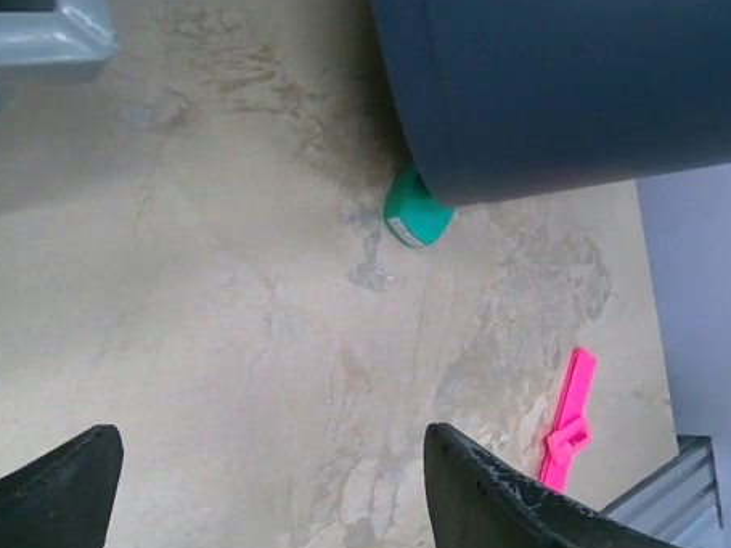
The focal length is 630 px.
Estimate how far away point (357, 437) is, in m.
0.399
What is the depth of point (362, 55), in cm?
41.4
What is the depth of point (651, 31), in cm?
25.9
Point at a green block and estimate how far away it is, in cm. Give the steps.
Pixel: (418, 216)
Edge pixels: (390, 185), (438, 239)
Size in the image = √((438 - 390)² + (239 - 185)²) = 72 px
True size ≈ 4.8 cm
Distance from the camera = focal length · true size / size in the image = 630 · 4.8 / 72 = 42.0 cm
